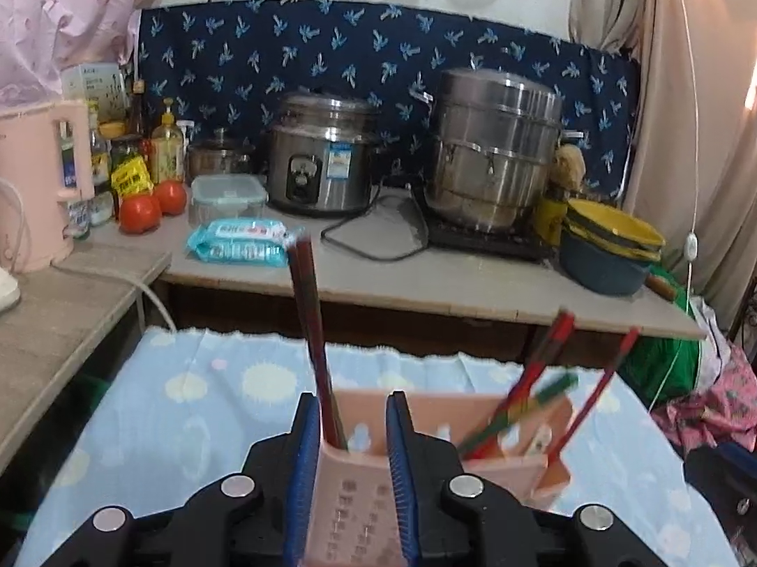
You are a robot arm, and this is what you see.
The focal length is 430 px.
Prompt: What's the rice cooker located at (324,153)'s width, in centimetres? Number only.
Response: 22.4

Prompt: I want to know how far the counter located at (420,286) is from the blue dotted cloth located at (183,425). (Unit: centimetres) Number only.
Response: 43.8

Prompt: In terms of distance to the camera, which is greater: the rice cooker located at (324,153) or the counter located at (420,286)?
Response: rice cooker

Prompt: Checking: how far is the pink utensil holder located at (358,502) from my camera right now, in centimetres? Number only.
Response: 22.9

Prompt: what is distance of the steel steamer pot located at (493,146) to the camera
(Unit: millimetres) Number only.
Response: 760

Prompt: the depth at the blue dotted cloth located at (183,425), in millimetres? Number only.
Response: 382

